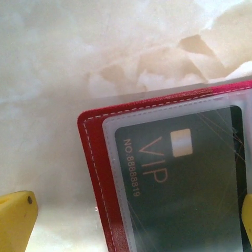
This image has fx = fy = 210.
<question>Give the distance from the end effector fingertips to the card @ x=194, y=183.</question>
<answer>2.6cm</answer>
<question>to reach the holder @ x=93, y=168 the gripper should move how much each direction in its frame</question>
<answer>Left 2.0cm, up 1.8cm, forward 0.1cm</answer>
